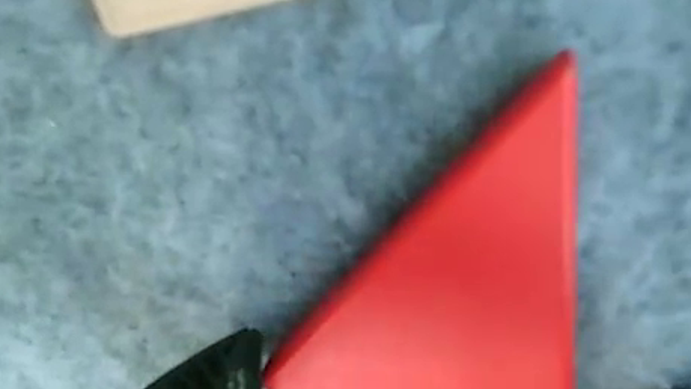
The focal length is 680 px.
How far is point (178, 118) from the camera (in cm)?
9.8
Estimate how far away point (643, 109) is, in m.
0.083
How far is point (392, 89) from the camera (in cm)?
8.9
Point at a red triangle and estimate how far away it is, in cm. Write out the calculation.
Position in the image: (431, 365)
Edge pixels: (310, 315), (573, 319)
Span in pixels = √((573 − 310)² + (319 − 315)²) = 263 px
Physical span ≈ 3.7 cm
Distance = focal length × physical span ÷ span in pixels = 680 × 3.7 ÷ 263 = 9.6 cm
